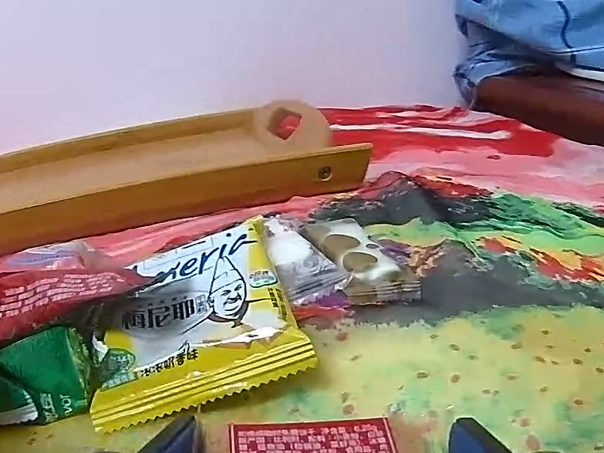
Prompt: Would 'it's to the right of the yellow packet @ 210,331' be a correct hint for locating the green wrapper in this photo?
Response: No

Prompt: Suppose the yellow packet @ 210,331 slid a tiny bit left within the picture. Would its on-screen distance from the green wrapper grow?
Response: No

